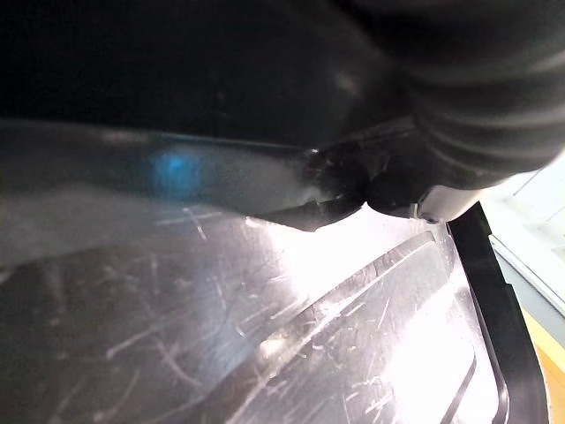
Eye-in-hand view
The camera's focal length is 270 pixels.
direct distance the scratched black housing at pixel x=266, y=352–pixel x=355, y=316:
39 millimetres
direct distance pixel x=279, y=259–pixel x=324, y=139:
43 millimetres
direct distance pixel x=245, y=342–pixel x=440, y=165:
72 millimetres
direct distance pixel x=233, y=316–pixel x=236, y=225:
24 millimetres
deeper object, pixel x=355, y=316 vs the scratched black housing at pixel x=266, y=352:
pixel x=355, y=316
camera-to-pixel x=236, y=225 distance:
74 millimetres
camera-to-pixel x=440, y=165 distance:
77 millimetres
